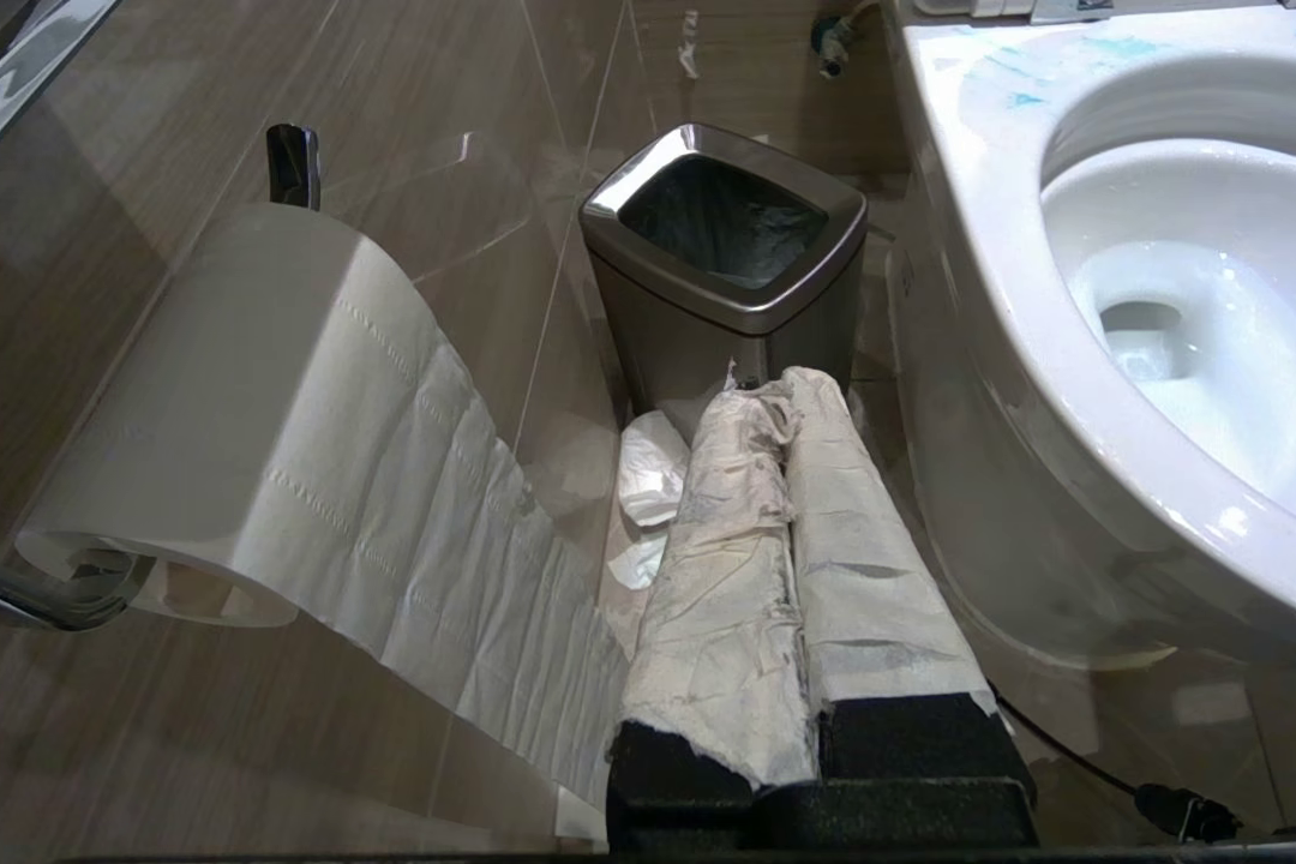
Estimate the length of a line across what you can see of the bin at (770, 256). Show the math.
Actual size ≈ 23.9 cm
Opposite edges: (605, 306), (864, 229)
Size in pixels = √((864 - 605)² + (306 - 229)²) = 270 px
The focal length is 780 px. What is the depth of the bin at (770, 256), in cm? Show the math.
Distance = focal length · actual size / size in pixels = 780 · 23.9 / 270 = 69.0 cm
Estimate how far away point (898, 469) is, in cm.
85.3
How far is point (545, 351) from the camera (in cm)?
64.9
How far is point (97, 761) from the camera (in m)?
0.238
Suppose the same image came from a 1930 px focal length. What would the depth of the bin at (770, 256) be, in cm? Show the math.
Distance = focal length · actual size / size in pixels = 1930 · 23.9 / 270 = 170.8 cm
